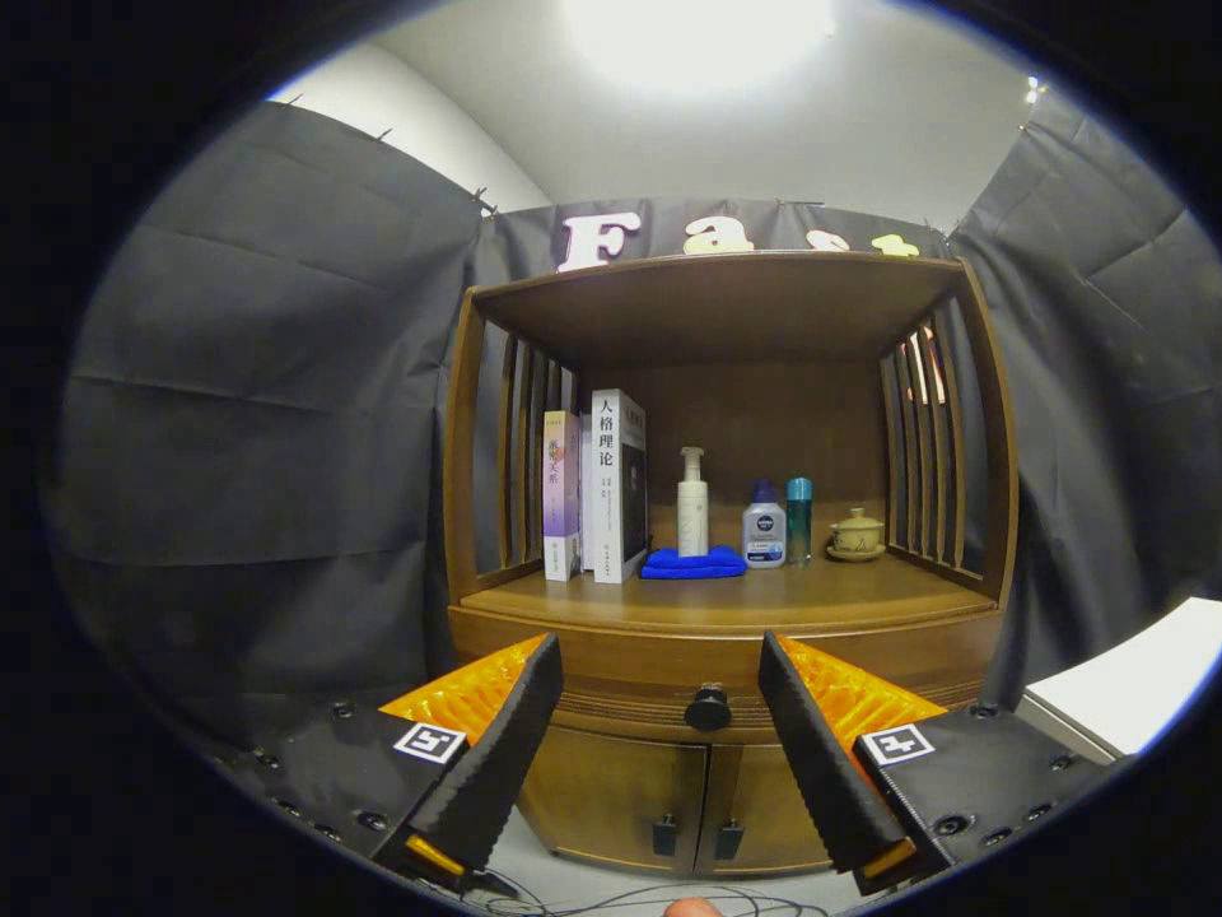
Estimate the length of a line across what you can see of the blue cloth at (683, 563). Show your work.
Real size: about 12.6 cm
Opposite edges: (644, 565), (743, 560)
Size in pixels = sqrt((743 - 644)^2 + (565 - 560)^2) = 99 px
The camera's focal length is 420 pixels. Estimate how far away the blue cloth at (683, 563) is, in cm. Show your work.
Depth = focal length * real size / size in pixels = 420 * 12.6 / 99 = 53.5 cm
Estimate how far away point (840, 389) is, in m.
0.654
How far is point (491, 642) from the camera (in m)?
0.349
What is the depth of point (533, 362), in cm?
54.9
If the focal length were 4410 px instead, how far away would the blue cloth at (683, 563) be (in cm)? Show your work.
Depth = focal length * real size / size in pixels = 4410 * 12.6 / 99 = 561.3 cm
